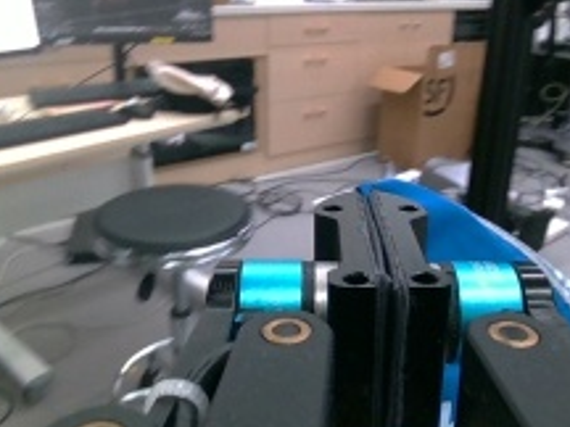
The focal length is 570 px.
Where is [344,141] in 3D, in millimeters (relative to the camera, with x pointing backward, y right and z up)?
(-3220, 338, 408)

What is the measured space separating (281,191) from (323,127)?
1.766 ft

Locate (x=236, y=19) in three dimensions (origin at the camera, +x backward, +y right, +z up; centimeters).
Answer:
(-261.3, -21.8, 88.0)

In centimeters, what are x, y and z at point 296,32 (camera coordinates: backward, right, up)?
(-281.8, 6.2, 88.8)

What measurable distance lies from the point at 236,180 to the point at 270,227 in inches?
21.89

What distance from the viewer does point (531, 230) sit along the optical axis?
2097mm

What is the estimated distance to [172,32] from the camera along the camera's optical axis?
1.756 m

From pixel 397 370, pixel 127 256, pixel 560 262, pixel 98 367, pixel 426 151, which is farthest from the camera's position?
pixel 426 151

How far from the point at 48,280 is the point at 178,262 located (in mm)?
1153

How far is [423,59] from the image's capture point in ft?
11.052

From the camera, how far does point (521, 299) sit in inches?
3.31

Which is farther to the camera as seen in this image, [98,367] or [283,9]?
[283,9]

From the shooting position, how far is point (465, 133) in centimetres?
310.3

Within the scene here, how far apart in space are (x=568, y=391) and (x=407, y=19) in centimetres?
340.7

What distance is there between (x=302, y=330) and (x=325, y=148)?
312.4cm

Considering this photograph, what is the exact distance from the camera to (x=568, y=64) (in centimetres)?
346.5

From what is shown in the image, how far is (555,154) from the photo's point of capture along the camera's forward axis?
10.873ft

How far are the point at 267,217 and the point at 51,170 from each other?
4.321ft

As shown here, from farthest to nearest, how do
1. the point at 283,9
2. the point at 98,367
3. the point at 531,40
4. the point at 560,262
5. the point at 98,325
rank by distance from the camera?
the point at 283,9
the point at 560,262
the point at 98,325
the point at 98,367
the point at 531,40

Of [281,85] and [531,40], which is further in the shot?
[281,85]

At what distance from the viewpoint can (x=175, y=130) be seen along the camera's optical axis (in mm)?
1463

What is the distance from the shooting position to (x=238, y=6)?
8.601 ft

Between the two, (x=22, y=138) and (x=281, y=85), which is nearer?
(x=22, y=138)
